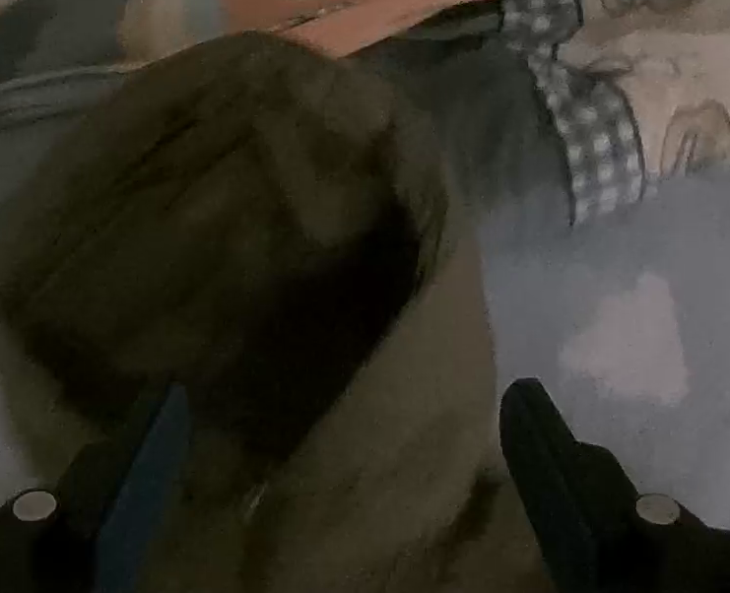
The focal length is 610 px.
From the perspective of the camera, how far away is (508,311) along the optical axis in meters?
0.406

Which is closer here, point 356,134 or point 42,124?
point 356,134

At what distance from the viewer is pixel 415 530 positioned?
0.300 m

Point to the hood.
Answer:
(234,219)

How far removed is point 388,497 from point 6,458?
0.302 meters

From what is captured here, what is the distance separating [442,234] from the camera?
244 millimetres

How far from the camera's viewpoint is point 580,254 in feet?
1.376

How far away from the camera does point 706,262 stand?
0.393 m

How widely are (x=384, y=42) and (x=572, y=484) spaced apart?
0.413 meters

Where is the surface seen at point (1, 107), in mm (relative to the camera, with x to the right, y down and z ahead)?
(-300, -149, 416)

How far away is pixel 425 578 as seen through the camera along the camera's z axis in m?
0.292

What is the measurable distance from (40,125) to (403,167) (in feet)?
1.078

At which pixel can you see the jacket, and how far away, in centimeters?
[353,581], 29.4 centimeters

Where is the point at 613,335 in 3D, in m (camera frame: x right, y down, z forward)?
(0.166, 0.029, 0.383)

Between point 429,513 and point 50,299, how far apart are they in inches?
8.86

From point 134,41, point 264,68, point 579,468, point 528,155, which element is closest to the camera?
point 579,468

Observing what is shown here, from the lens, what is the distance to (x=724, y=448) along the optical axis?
1.057 feet

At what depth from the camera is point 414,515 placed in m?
0.300

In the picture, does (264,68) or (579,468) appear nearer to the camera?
(579,468)
